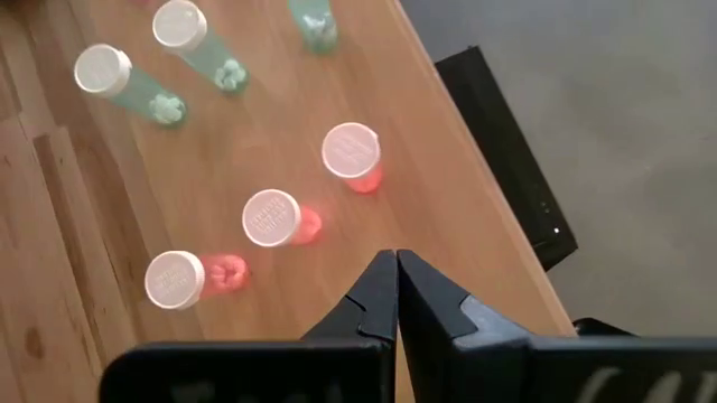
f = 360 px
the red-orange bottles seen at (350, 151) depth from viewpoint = 16 centimeters
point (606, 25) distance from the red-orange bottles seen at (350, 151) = 146 centimeters
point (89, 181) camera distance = 41 centimeters
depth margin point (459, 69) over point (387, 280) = 77 centimeters
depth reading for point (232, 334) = 22 centimeters
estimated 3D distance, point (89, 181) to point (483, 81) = 77 centimeters
